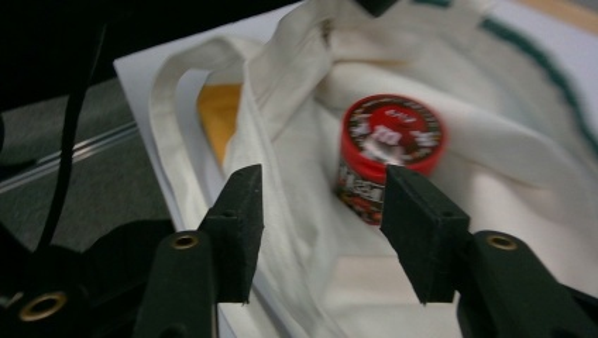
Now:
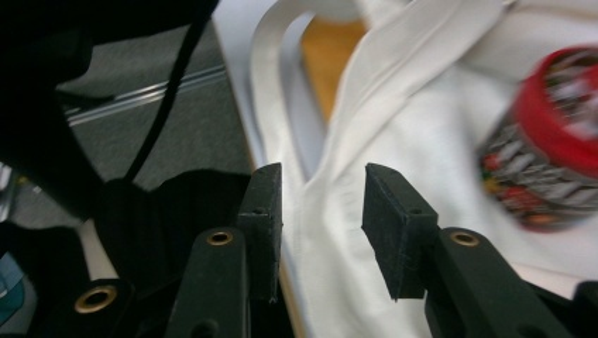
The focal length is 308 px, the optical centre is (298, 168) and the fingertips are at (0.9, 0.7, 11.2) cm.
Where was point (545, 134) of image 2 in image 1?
[353, 159]
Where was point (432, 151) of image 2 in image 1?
[299, 182]
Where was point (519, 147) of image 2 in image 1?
[347, 169]
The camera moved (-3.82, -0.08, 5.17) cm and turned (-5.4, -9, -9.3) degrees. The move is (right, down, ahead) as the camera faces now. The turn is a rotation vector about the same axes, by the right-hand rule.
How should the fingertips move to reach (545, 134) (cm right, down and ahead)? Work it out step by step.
In image 1: (353, 159)
Lens distortion: small
Corrected for the turn = (353, 159) rotated by (5.4, 9, 9.3) degrees = (408, 142)
Disparity in x = 408 − 545 = -137 px
Pixels from centre = 408 − 298 = 110 px
Depth = (focal length × move right − pixels from centre × move ahead) ÷ disparity = (308 × (-3.82) − 110 × 5.17) ÷ (-137) = (-1176.56 − 568.7) ÷ (-137) = -1745.26 ÷ (-137) = 12.7 cm
Right of the camera = (x − centre x) × depth ÷ focal length = (545 − 298) × 12.7 ÷ 308 = 10.2 cm
Down from the camera = (y − centre y) × depth ÷ focal length = (134 − 168) × 12.7 ÷ 308 = -1.4 cm
Offset = (right, down, depth) − fingertips = (10.2, -1.4, 12.7) − (0.9, 0.7, 11.2) = (9.3, -2.1, 1.5) cm
Between the fingers? no
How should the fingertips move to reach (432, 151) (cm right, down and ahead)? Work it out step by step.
In image 1: (299, 182)
Lens distortion: small
Corrected for the turn = (299, 182) rotated by (5.4, 9, 9.3) degrees = (348, 157)
Disparity in x = 348 − 432 = -84 px
Pixels from centre = 348 − 298 = 50 px
Depth = (focal length × move right − pixels from centre × move ahead) ÷ disparity = (308 × (-3.82) − 50 × 5.17) ÷ (-84) = (-1176.56 − 258.5) ÷ (-84) = -1435.06 ÷ (-84) = 17.1 cm
Right of the camera = (x − centre x) × depth ÷ focal length = (432 − 298) × 17.1 ÷ 308 = 7.4 cm
Down from the camera = (y − centre y) × depth ÷ focal length = (151 − 168) × 17.1 ÷ 308 = -0.9 cm
Offset = (right, down, depth) − fingertips = (7.4, -0.9, 17.1) − (0.9, 0.7, 11.2) = (6.5, -1.6, 5.9) cm
Between the fingers? no
